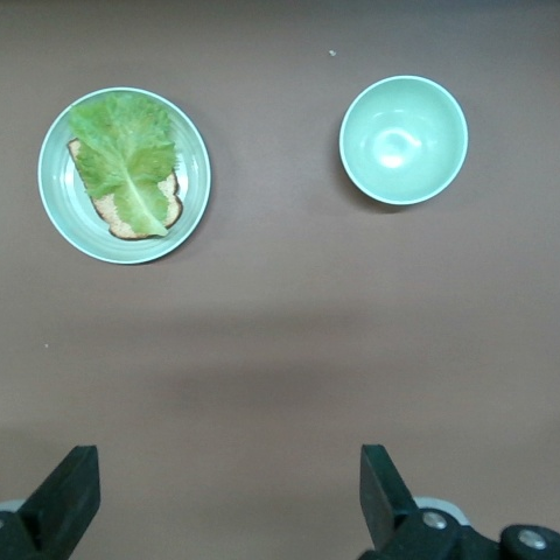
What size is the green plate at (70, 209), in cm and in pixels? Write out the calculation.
True span: about 19.8 cm
Edges: (124, 88), (124, 263)
Span in the image = 263 - 88 = 175 px
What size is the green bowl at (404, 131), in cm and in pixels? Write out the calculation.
True span: about 13.4 cm
Edges: (403, 76), (403, 203)
Span in the image = 203 - 76 = 127 px
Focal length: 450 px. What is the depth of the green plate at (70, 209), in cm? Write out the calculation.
Depth = focal length * true span / span in the image = 450 * 19.8 / 175 = 50.9 cm
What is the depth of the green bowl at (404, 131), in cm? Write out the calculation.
Depth = focal length * true span / span in the image = 450 * 13.4 / 127 = 47.5 cm
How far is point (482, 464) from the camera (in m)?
0.57
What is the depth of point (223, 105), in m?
0.53
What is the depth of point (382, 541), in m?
0.12
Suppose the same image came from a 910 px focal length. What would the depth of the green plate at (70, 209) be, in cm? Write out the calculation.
Depth = focal length * true span / span in the image = 910 * 19.8 / 175 = 103.0 cm
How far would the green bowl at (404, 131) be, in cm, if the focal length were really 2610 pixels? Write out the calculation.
Depth = focal length * true span / span in the image = 2610 * 13.4 / 127 = 275.4 cm
